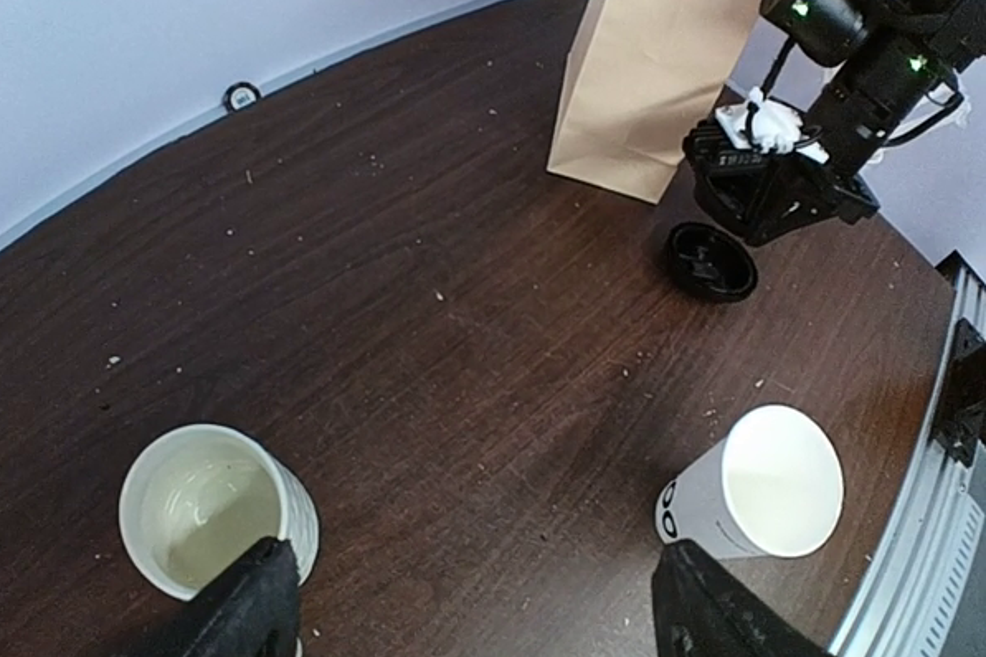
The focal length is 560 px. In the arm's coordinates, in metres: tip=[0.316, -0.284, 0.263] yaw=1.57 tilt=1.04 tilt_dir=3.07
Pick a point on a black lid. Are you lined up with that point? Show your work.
Black lid: pixel (709, 264)
Where the gripper would land if lowered vertically: (421, 606)
Error right in the image ≈ 0.240 m
Error up in the image ≈ 0.274 m
Image right, in the arm's axes = (cos(yaw), sin(yaw)) = (cos(1.57), sin(1.57)) = (0.001, 1.000)
Image up, in the arm's axes = (-sin(yaw), cos(yaw)) = (-1.000, 0.001)
Move = error right * image right + error up * image up = 0.240 * (0.001, 1.000) + 0.274 * (-1.000, 0.001) = (-0.274, 0.240) m
Target = tip + move = (0.316, -0.284) + (-0.274, 0.240) = (0.042, -0.044) m
Distance to move = sqrt((-0.274)^2 + 0.240^2) = 0.364 m
Lined up (within 0.02 m)? 0.364 >= 0.02, so no
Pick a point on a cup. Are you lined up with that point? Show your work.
Cup: pixel (763, 492)
Where the gripper would land if lowered vertically: (421, 606)
Error right in the image ≈ 0.203 m
Error up in the image ≈ 0.055 m
Image right, in the arm's axes = (cos(yaw), sin(yaw)) = (cos(1.57), sin(1.57)) = (0.001, 1.000)
Image up, in the arm's axes = (-sin(yaw), cos(yaw)) = (-1.000, 0.001)
Move = error right * image right + error up * image up = 0.203 * (0.001, 1.000) + 0.055 * (-1.000, 0.001) = (-0.055, 0.203) m
Target = tip + move = (0.316, -0.284) + (-0.055, 0.203) = (0.261, -0.081) m
Distance to move = sqrt((-0.055)^2 + 0.203^2) = 0.210 m
Lined up (within 0.02 m)? 0.210 >= 0.02, so no
